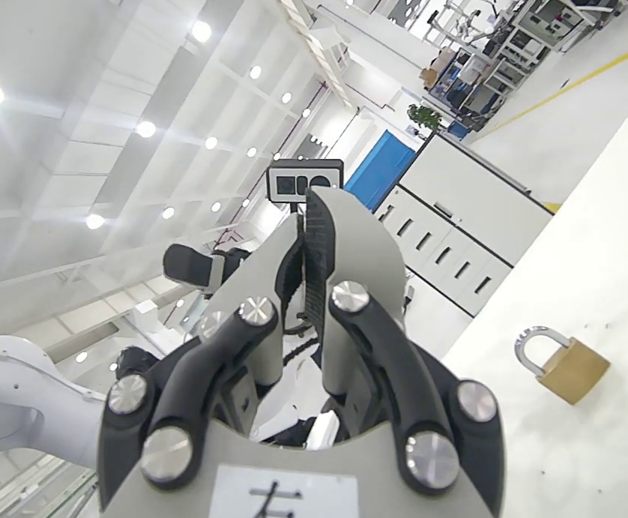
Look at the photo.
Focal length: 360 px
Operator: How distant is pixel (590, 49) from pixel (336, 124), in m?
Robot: approx. 3.75m
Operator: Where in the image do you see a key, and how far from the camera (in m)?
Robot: I don't see a key.
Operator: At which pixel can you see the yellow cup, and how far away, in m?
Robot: The camera can't see the yellow cup from here.
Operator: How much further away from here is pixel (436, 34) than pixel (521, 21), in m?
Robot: approx. 1.67m
